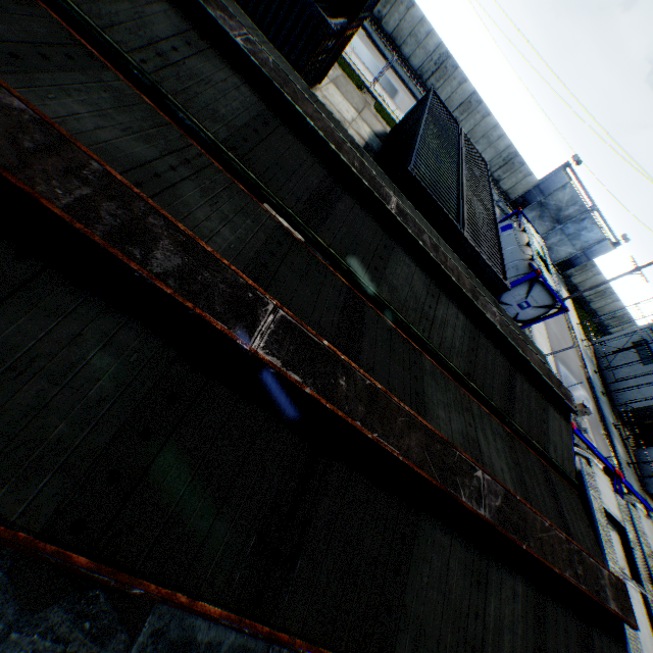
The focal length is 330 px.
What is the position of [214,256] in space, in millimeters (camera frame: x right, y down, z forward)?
(-850, -532, 2484)

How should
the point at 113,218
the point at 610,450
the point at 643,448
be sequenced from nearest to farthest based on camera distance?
the point at 113,218
the point at 610,450
the point at 643,448

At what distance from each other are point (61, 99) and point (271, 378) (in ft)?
8.60

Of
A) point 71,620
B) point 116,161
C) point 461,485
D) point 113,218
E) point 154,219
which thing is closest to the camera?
point 113,218

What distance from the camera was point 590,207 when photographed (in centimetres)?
3322

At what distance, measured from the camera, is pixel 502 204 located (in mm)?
34062

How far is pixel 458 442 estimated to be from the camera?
155 inches

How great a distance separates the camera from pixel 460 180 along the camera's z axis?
12.8 metres

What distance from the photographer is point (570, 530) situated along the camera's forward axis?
4926mm

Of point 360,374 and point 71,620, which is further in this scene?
point 71,620

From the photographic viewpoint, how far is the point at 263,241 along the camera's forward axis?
10.8 feet

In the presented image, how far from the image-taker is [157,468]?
6.34 feet

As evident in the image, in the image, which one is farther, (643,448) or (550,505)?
(643,448)

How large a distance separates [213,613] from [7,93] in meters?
3.33

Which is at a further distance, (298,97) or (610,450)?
(610,450)

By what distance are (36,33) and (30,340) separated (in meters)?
2.68

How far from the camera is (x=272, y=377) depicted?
101 inches

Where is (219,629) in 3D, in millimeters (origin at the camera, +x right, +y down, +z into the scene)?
(-1537, 4361, 4707)

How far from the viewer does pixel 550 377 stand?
6750 mm

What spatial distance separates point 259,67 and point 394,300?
347 cm

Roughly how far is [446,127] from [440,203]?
904 cm

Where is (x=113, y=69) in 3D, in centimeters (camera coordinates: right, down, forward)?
(-200, -241, 306)

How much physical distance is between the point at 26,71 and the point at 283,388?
296 centimetres
